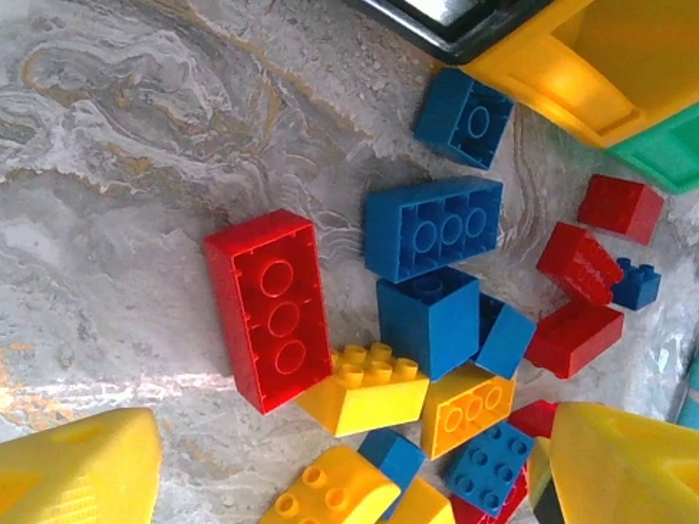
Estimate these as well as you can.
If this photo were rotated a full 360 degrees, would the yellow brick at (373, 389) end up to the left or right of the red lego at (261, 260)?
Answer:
Right.
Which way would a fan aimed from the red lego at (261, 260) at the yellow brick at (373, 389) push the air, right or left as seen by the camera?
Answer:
Right.
